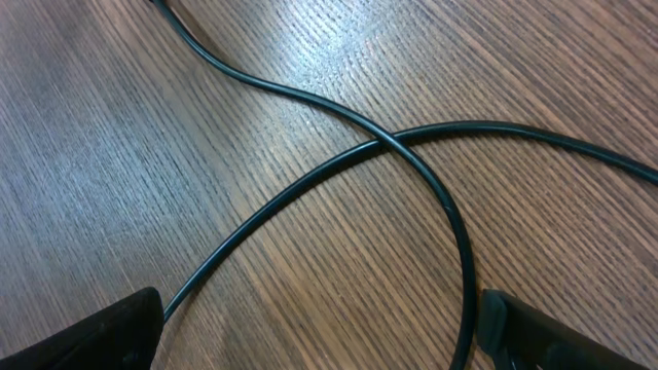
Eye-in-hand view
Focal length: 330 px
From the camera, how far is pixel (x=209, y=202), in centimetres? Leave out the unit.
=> 12.6
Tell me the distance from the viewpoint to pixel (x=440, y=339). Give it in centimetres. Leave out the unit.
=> 10.2
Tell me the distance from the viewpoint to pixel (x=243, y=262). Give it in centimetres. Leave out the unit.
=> 12.1
